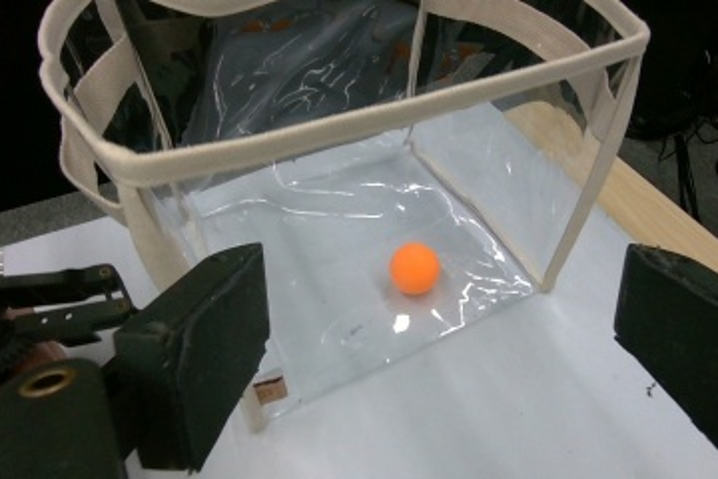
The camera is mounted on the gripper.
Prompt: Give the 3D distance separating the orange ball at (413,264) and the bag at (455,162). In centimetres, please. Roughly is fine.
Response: 14 centimetres

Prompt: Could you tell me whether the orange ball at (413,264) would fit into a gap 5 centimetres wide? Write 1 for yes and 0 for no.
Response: 1

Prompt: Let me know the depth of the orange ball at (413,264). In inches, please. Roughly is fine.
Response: 13 inches

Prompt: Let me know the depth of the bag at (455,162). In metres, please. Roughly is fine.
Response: 0.43 metres

